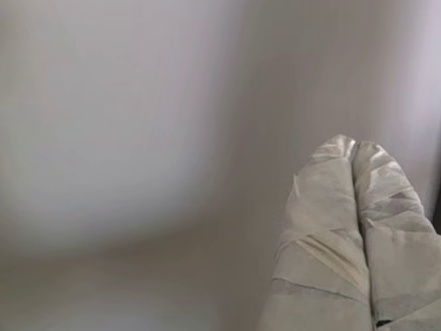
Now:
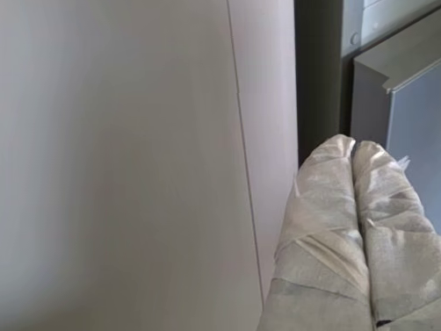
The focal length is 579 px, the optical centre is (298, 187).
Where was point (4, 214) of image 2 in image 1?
[212, 99]
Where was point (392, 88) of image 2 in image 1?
out of view
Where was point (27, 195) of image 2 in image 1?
[232, 87]
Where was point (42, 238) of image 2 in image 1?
[231, 129]
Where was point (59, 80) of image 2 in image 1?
out of view
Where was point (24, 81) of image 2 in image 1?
out of view
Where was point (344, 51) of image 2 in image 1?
out of view
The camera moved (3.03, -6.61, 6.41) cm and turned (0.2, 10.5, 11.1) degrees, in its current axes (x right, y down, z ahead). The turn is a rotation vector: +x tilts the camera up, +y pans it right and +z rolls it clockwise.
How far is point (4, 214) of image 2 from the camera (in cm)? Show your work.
In image 1: (212, 99)
Lens distortion: small
Without the rotation = (212, 99) rotated by (-0.2, -10.5, -11.1) degrees = (84, 127)
Parallax in y = 127 - 214 = -87 px
Pixels from centre = 127 - 187 = -60 px
Depth = (focal length × move down - pixels from centre × move ahead) / parallax = (579 × (-6.61) - (-60) × 6.41) / (-87) = (-3827.19 - (-384.6)) / (-87) = -3442.59 / (-87) = 39.6 cm
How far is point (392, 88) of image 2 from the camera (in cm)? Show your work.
In image 1: out of view, so can't triangulate
Depth by eye ≈ 50.2 cm
